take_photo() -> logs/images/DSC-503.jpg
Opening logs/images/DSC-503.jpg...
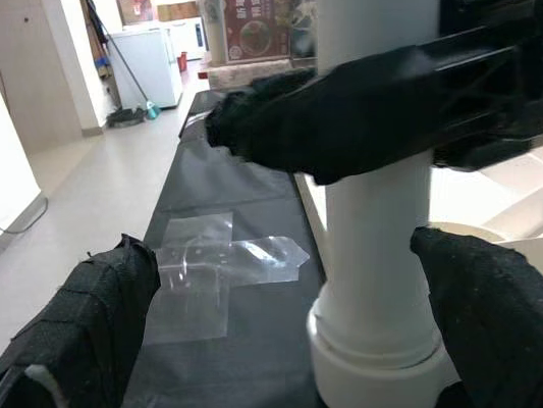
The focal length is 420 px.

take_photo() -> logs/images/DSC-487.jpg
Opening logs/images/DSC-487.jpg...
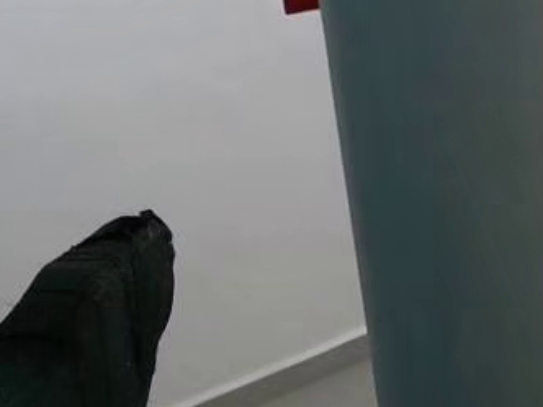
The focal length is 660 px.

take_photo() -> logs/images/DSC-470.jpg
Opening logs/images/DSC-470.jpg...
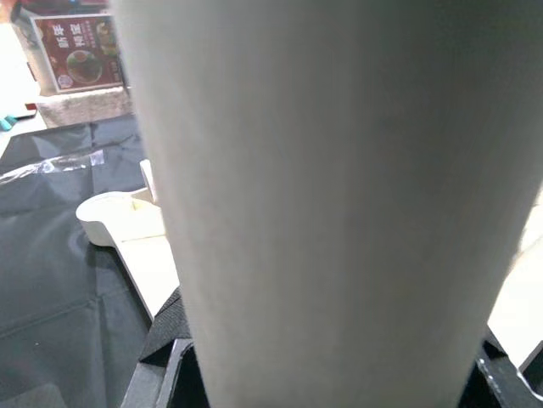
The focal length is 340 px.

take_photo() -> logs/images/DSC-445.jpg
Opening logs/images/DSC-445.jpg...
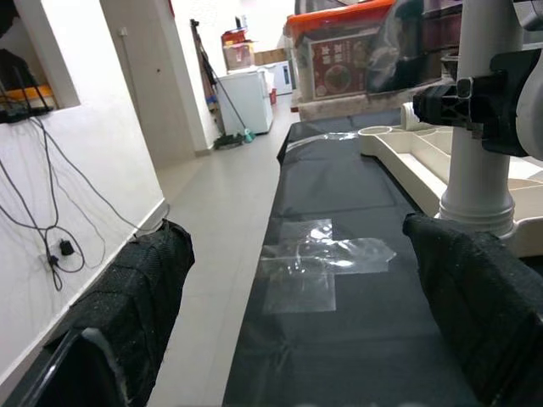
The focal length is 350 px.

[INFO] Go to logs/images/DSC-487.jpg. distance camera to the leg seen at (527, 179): 5.8 centimeters.
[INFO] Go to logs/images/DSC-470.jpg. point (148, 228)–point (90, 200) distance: 7.8 centimeters.
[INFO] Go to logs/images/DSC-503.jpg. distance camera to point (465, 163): 12.6 centimeters.
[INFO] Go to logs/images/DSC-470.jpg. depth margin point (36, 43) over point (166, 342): 81.1 centimeters.
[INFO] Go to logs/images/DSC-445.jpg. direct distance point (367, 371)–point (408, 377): 2.2 centimeters.
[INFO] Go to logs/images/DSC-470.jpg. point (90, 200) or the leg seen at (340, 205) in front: The leg seen at (340, 205).
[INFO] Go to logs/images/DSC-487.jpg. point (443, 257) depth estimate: 6.4 centimeters.
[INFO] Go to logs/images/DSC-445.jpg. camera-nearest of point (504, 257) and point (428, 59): Point (504, 257).
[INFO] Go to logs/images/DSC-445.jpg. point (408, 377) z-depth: 18.5 centimeters.
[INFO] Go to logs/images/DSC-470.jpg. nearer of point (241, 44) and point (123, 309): Point (241, 44).
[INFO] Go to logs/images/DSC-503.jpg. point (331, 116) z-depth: 9.6 centimeters.
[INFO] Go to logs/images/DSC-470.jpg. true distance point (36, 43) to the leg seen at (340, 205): 110.5 centimeters.
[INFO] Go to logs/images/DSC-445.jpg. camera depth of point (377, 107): 107.4 centimeters.
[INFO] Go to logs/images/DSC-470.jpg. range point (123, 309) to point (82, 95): 82.5 centimeters.
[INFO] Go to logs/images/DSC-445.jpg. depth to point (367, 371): 19.3 centimeters.
